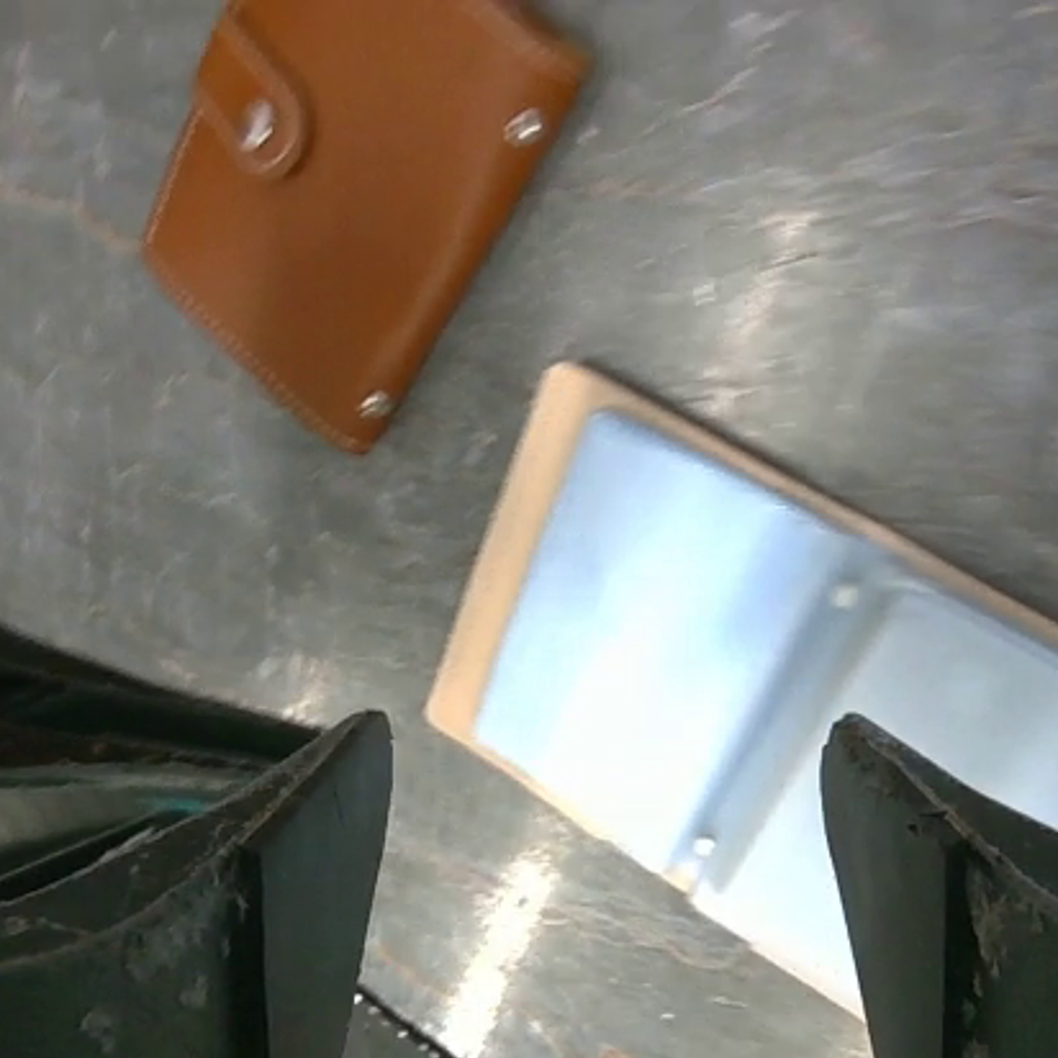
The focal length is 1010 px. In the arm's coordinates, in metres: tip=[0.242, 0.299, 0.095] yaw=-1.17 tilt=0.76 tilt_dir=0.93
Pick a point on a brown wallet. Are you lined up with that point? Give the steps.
Brown wallet: pixel (360, 147)
Spot straight below the gripper: (753, 623)
Gap right in the picture ≈ -0.087 m
Gap up in the picture ≈ 0.099 m
Picture right, in the arm's axes = (cos(yaw), sin(yaw)) = (cos(-1.17), sin(-1.17)) = (0.390, -0.921)
Picture up, in the arm's axes = (-sin(yaw), cos(yaw)) = (0.921, 0.390)
Move = gap right · picture right + gap up · picture up = -0.087 · (0.390, -0.921) + 0.099 · (0.921, 0.390) = (0.057, 0.119) m
Goal = tip + move = (0.242, 0.299) + (0.057, 0.119) = (0.299, 0.418) m
Length of the move = √(0.057² + 0.119²) = 0.132 m
Lined up (within 0.02 m)? 0.132 ≥ 0.02, so no
